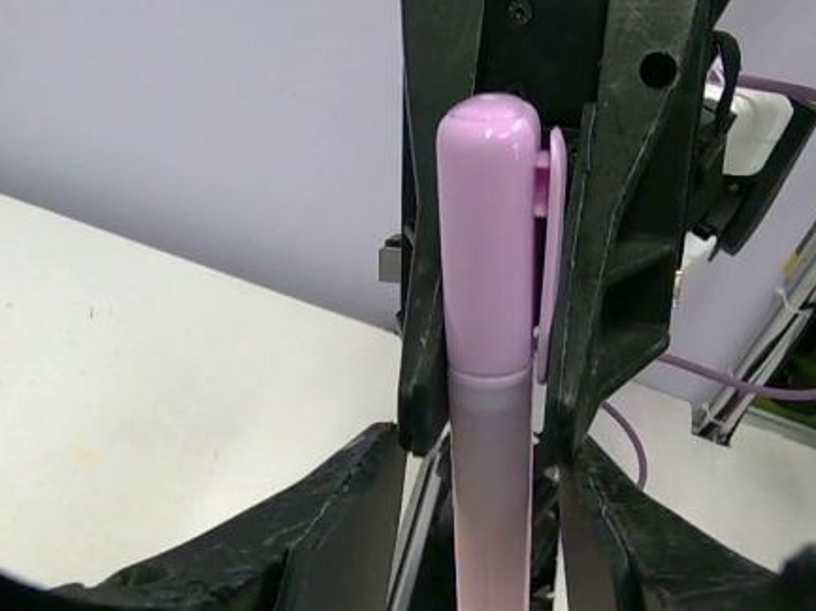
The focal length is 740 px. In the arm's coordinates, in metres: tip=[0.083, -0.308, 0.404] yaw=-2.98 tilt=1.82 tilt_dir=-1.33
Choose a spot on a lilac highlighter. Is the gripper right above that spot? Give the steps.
Lilac highlighter: pixel (500, 181)
Where the gripper would land: (476, 445)
Error right in the picture ~ -0.015 m (measured in the arm's xy plane; from this camera angle, the point appears right of the landing spot)
Error up in the picture ~ -0.009 m (measured in the arm's xy plane; from this camera angle, the point appears above the landing spot)
Picture right, in the arm's axes = (cos(yaw), sin(yaw)) = (cos(-2.98), sin(-2.98)) = (-0.987, -0.161)
Picture up, in the arm's axes = (-sin(yaw), cos(yaw)) = (0.161, -0.987)
Move = error right * picture right + error up * picture up = -0.015 * (-0.987, -0.161) + (-0.009) * (0.161, -0.987) = (0.013, 0.011) m
Target = tip + move = (0.083, -0.308) + (0.013, 0.011) = (0.096, -0.297) m
Distance to move = sqrt(0.013**2 + 0.011**2) = 0.017 m
Lined up (within 0.02 m)? 0.017 < 0.02, so yes
